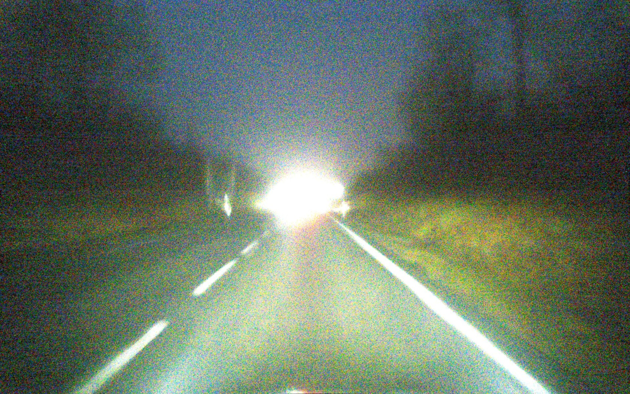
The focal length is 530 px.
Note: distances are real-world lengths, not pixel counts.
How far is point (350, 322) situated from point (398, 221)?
2659 cm

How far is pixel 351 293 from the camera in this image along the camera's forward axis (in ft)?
27.3

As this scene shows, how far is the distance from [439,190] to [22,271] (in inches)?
957

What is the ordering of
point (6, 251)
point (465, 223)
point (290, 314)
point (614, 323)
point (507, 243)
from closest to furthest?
point (290, 314) < point (614, 323) < point (6, 251) < point (507, 243) < point (465, 223)

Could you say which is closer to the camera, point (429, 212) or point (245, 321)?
point (245, 321)

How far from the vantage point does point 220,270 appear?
10.6 metres

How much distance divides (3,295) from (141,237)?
10674 mm

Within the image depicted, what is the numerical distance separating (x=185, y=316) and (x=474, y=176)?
2092cm

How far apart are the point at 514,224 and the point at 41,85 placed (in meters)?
24.0

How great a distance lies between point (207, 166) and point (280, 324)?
46446 mm

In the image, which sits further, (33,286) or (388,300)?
(33,286)

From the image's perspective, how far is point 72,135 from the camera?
978 inches

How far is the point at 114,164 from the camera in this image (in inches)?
1245

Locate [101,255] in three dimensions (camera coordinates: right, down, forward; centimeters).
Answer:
(-571, 153, 1385)

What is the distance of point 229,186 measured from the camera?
5184 cm

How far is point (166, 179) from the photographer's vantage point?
42333mm

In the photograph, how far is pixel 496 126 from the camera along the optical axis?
83.8 ft

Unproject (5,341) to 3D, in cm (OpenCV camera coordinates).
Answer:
(-331, 148, 557)

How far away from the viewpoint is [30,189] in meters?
19.8

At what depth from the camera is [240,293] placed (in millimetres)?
8255

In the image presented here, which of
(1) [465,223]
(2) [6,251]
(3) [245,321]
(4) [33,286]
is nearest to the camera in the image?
(3) [245,321]

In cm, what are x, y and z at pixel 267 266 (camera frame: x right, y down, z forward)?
(-116, 152, 1160)
